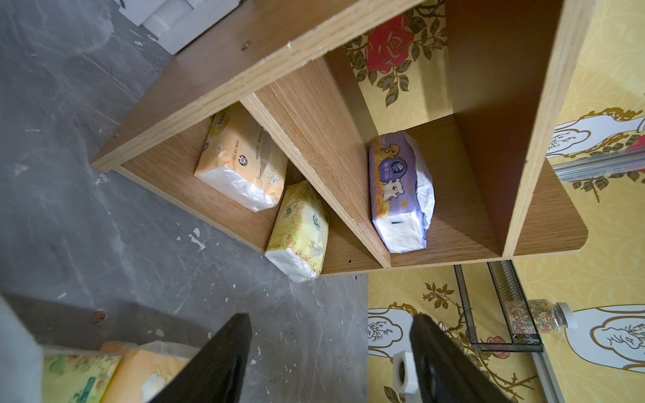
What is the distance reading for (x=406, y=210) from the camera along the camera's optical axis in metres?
0.27

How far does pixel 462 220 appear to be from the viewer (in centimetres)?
32.9

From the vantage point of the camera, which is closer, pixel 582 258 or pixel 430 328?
pixel 430 328

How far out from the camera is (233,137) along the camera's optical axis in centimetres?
25.5

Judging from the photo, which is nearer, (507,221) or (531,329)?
(507,221)

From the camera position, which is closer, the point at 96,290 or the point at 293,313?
the point at 96,290

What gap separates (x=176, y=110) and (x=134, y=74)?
0.505ft

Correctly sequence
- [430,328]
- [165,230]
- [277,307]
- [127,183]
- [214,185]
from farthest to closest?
[277,307] > [214,185] > [165,230] > [127,183] > [430,328]

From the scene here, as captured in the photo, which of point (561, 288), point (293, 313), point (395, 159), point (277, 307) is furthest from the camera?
point (561, 288)

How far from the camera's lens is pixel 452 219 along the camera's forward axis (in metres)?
0.34

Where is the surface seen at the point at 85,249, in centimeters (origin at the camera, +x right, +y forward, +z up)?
(-18.6, 18.5, -3.5)

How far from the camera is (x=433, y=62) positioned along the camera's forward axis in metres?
0.53

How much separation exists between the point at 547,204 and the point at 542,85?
0.25 meters

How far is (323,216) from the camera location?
39.7cm

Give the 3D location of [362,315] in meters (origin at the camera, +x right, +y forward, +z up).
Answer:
(0.113, 0.658, -0.302)

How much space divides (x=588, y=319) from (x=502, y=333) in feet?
0.59

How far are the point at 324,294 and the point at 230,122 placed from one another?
0.37 metres

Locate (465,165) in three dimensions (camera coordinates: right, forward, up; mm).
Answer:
(231, 366, 54)

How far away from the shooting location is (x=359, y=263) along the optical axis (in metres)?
0.37

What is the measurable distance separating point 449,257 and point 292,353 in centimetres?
27.8

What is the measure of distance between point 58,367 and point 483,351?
771 millimetres

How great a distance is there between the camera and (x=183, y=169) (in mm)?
247

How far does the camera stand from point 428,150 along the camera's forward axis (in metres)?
0.41
